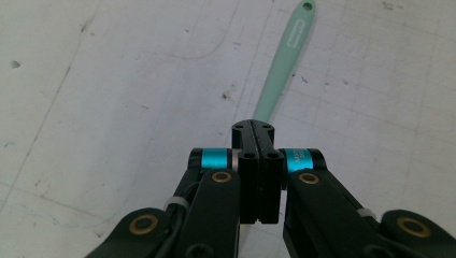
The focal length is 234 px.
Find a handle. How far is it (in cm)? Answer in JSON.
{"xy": [285, 65], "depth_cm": 16.4}
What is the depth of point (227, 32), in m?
0.18
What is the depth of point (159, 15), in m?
0.18
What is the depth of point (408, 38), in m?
0.18
